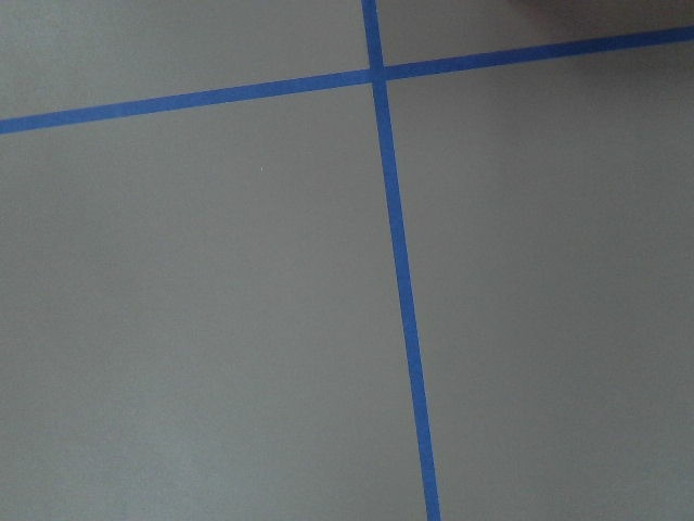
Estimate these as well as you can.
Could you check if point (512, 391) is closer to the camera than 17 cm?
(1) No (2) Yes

(1) No

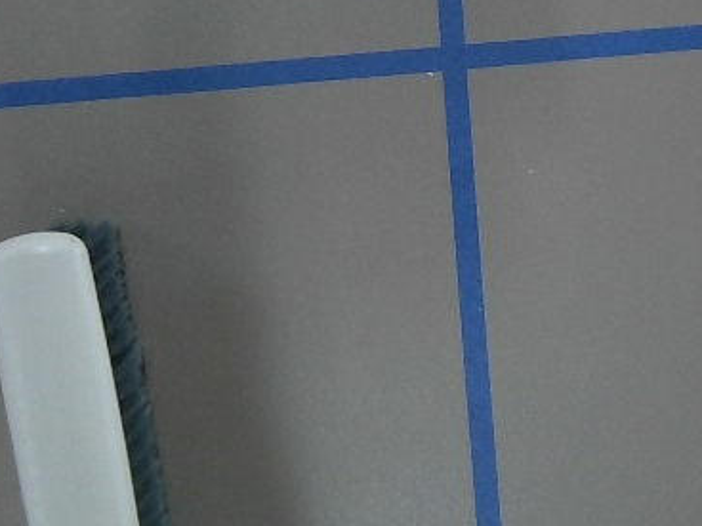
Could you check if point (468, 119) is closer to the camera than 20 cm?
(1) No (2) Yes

(1) No

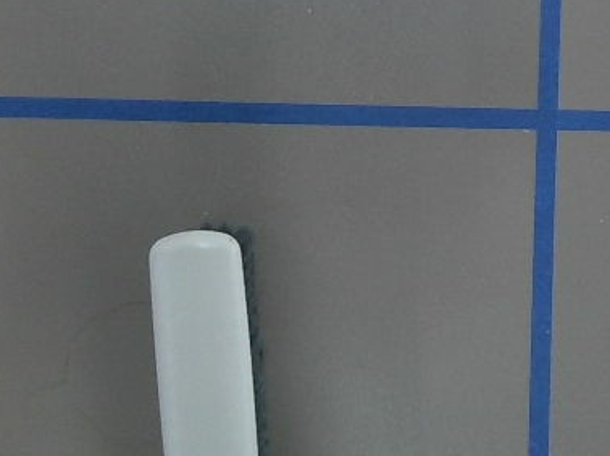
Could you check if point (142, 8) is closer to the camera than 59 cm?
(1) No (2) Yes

(2) Yes

